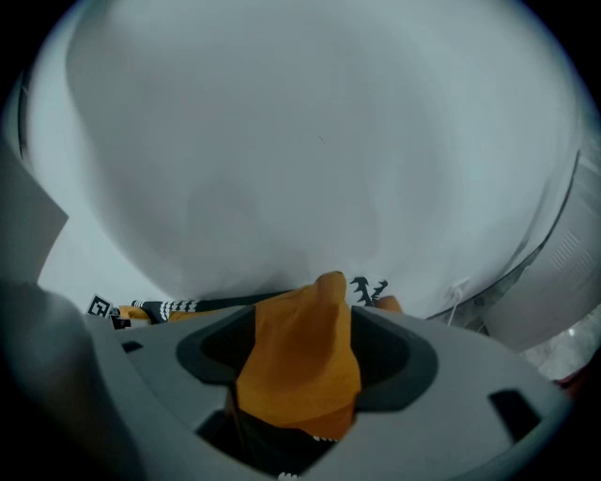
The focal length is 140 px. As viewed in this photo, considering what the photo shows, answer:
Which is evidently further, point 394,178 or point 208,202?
point 208,202

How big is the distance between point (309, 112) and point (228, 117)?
0.08m

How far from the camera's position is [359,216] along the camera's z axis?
0.18 m

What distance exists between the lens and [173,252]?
0.24 meters

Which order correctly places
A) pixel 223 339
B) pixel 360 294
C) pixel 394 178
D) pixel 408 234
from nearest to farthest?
pixel 223 339, pixel 394 178, pixel 408 234, pixel 360 294

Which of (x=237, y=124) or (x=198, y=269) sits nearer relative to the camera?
(x=237, y=124)

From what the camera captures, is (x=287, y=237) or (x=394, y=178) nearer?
(x=394, y=178)

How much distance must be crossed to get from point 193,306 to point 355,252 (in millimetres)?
489

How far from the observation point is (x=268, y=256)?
23.1 centimetres

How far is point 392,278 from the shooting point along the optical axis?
265 mm

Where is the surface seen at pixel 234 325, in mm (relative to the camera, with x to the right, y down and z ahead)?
(-35, 45, 63)

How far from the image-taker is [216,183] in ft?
0.51

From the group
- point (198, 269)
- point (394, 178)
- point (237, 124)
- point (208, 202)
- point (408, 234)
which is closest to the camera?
point (237, 124)

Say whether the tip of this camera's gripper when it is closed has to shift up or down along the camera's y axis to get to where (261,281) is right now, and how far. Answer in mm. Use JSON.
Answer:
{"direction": "down", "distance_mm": 34}

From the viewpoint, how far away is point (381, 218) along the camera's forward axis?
0.18 metres

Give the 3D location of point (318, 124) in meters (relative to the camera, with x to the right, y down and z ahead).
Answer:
(0.017, -0.112, 0.116)

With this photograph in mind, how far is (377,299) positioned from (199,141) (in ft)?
1.46

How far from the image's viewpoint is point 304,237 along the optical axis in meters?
0.20

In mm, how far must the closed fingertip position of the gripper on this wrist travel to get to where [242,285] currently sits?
226

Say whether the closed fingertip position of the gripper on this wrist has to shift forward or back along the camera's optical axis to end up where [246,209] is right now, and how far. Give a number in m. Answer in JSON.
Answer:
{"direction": "forward", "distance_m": 0.072}

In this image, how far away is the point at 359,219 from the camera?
182mm

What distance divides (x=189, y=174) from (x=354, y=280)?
1.035 feet

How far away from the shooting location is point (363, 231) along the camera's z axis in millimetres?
195

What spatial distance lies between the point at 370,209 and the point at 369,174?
0.05 m

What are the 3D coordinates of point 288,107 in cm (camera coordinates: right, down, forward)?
(-1.2, -12.6, 10.7)

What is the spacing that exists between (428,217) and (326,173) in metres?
0.17

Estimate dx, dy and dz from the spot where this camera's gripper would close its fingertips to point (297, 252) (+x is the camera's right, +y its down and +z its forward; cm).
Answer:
(0.1, -3.2, 11.7)
